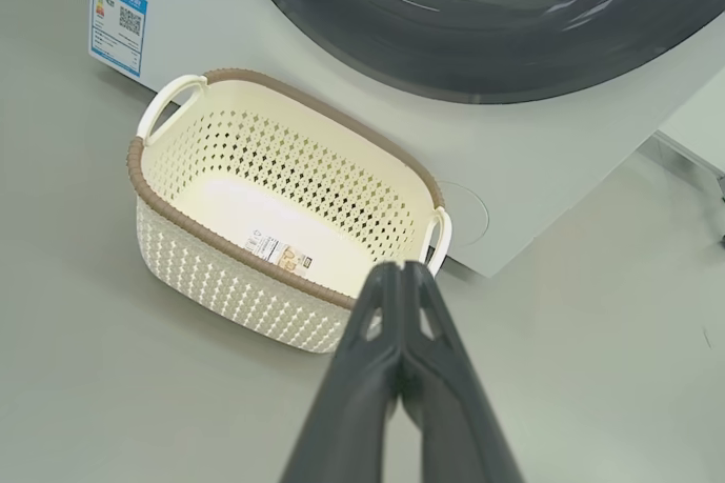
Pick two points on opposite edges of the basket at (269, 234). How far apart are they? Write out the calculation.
Actual size ~ 25.4 cm
Edge pixels: (228, 317), (333, 108)
Apparent size = sqrt((333 - 228)**2 + (317 - 108)**2) = 234 px
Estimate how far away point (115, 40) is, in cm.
60.3
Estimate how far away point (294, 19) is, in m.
0.483
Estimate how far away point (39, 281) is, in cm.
46.7
